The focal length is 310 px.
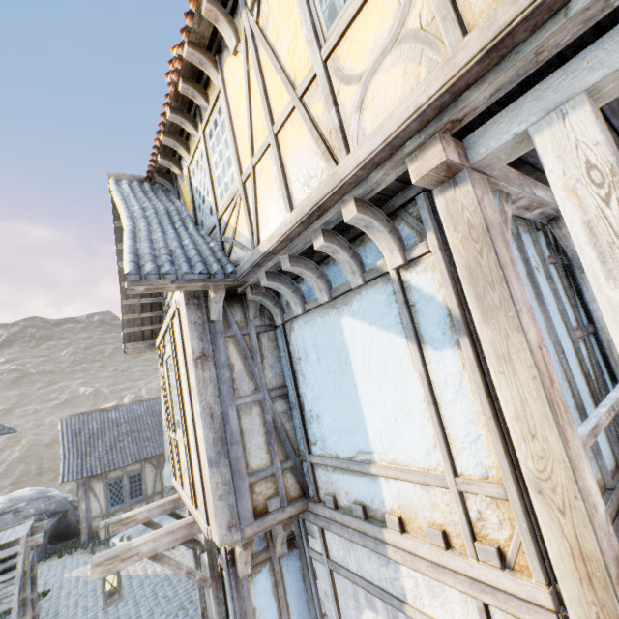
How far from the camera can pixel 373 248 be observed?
2.89 meters

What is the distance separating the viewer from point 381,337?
9.46ft

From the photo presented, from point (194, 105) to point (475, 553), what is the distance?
6.20 meters

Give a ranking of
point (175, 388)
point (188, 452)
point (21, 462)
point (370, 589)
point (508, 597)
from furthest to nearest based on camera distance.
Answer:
point (21, 462) > point (175, 388) > point (188, 452) > point (370, 589) > point (508, 597)

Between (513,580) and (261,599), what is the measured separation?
333cm

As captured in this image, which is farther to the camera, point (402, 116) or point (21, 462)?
point (21, 462)

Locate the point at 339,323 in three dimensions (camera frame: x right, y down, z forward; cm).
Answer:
(33, 15, 333)

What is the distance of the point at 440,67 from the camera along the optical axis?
1.63 meters

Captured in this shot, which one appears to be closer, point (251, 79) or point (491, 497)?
point (491, 497)

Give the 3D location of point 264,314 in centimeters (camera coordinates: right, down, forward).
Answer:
(-64, 8, 441)

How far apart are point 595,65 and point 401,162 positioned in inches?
38.5

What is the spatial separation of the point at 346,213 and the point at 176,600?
40.2 ft

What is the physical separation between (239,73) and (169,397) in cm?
521

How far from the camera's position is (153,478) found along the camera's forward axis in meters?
16.7

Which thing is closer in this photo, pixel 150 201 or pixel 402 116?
pixel 402 116

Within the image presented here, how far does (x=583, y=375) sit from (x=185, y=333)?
15.1ft

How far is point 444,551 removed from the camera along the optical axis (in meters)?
2.44

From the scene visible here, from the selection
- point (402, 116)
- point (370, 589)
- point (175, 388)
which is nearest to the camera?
point (402, 116)

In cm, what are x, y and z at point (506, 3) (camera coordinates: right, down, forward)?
(88, -136, 138)

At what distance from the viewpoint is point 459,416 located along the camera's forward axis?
2.33 meters

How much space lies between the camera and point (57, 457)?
41.8 meters

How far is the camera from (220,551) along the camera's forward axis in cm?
428

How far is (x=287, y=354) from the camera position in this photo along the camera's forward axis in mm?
4141
